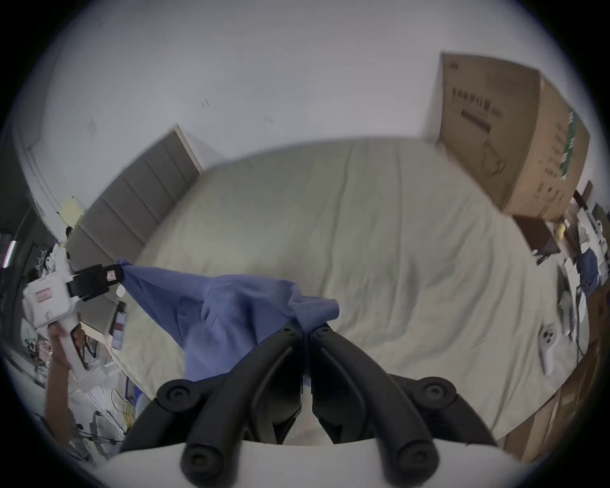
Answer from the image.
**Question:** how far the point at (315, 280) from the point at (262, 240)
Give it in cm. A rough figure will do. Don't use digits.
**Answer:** Nineteen centimetres.

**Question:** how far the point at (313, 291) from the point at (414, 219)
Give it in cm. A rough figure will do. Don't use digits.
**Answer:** Thirty-one centimetres.

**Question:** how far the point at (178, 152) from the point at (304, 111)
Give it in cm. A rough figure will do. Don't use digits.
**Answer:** Seventy-nine centimetres.

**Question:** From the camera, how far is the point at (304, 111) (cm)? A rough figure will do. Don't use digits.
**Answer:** Seventy-five centimetres.

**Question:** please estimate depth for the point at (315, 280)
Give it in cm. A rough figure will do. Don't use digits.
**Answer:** Thirty-eight centimetres.

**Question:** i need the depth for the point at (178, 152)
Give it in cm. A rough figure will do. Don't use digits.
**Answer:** Eighty-four centimetres.

